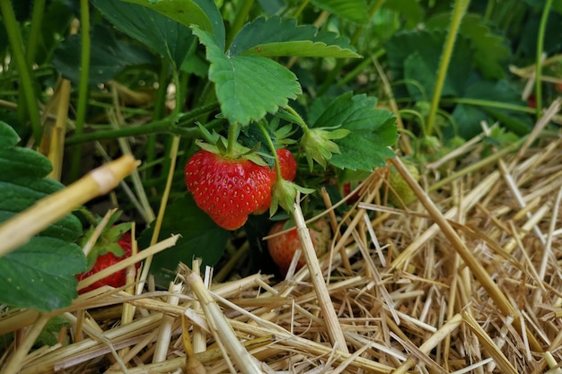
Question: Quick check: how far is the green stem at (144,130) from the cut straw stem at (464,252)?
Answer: 6.1 in

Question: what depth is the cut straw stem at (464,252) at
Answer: 14.6 in

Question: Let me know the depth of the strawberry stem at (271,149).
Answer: 12.7 in

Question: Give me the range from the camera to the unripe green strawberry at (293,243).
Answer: 14.7 in

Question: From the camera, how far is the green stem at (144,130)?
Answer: 14.3 in

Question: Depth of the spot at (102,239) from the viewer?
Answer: 13.8 in

